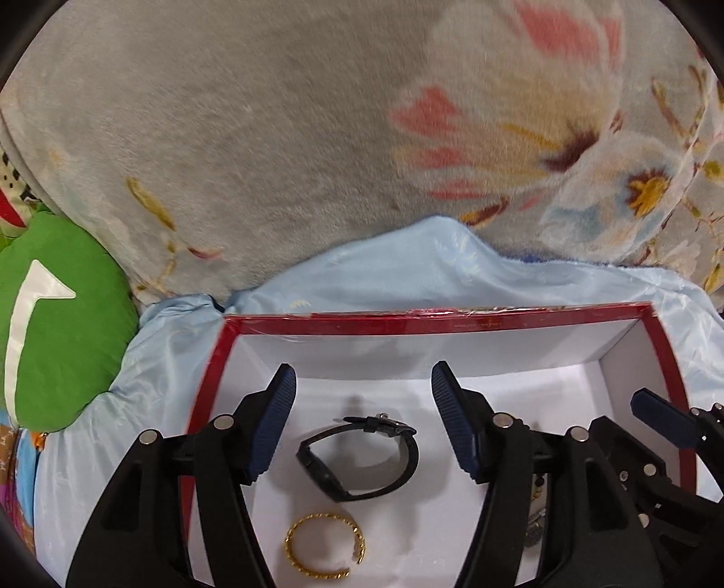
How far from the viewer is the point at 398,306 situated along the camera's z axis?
221mm

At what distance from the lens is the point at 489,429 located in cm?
7.1

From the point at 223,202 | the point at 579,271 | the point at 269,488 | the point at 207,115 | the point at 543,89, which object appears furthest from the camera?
the point at 579,271

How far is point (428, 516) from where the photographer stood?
0.146m

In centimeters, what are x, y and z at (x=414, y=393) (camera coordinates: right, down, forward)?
(4.2, 8.0, 21.1)

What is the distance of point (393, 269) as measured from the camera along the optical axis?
0.222 metres

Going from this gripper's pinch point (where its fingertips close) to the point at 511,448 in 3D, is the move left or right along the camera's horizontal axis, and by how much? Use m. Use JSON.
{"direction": "right", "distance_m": 0.041}

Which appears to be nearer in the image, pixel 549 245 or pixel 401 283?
pixel 401 283

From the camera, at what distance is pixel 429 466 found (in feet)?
0.565

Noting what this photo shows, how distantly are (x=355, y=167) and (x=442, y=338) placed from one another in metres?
0.131

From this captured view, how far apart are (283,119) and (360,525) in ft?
0.927

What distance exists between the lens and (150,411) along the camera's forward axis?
0.207 m

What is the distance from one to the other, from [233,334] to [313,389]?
3.42 inches

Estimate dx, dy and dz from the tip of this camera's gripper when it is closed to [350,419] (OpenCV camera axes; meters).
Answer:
(-0.008, 0.055, 0.054)

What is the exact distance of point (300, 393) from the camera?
222 mm

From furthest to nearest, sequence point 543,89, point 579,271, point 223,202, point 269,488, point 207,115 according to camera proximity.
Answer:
point 579,271 > point 223,202 > point 269,488 > point 207,115 > point 543,89

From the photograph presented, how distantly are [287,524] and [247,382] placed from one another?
0.117 m

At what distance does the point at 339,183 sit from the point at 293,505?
9.71 inches

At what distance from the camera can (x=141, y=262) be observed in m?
0.261

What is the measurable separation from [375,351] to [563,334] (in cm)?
13.7

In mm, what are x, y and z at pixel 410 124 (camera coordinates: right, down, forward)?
(31, -108, 152)

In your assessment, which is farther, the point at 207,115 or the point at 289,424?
the point at 289,424

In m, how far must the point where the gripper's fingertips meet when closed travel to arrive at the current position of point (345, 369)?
0.082

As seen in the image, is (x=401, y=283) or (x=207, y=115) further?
(x=401, y=283)

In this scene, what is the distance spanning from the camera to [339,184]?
19.8cm

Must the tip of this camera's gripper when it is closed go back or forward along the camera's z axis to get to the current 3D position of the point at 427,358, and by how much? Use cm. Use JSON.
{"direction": "forward", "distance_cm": 5.9}

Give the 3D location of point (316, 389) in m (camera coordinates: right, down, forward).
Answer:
(-0.038, 0.081, 0.223)
